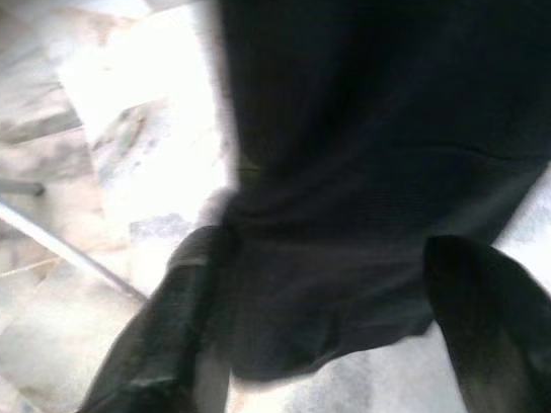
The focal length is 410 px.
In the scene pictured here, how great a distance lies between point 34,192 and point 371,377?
2.706ft

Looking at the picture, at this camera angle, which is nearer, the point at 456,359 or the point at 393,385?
the point at 456,359

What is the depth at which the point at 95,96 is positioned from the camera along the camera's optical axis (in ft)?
3.555

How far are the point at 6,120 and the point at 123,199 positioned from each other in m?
0.456

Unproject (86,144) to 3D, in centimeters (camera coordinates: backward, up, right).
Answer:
(-102.2, 15.1, -45.5)

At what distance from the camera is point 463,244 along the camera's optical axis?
8.4cm

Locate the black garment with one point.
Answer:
[394, 115]

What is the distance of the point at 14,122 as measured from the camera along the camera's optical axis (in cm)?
110.2

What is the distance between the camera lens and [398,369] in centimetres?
67.8

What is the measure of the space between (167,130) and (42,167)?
0.319 meters

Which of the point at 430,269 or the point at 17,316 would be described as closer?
the point at 430,269

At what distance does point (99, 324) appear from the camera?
2.703 feet

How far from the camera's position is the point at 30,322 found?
2.814 ft

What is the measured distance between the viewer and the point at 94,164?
0.991m

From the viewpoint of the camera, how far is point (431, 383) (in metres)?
0.660

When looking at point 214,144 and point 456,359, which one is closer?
point 456,359

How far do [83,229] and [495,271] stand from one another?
3.160 feet

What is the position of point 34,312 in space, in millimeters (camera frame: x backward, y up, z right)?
(-864, -215, -487)
